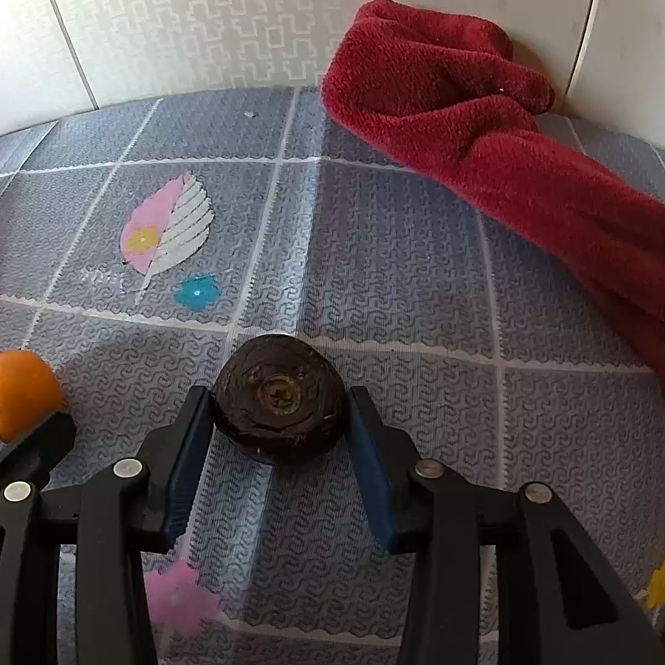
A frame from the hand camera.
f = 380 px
In this shot, the vertical image direction of the dark brown round fruit located at (277, 394) with respect to the red cloth located at (431, 86) is down.
In this photo, the way the dark brown round fruit located at (277, 394) must go, left or right, to reach the red cloth located at (431, 86) is right.
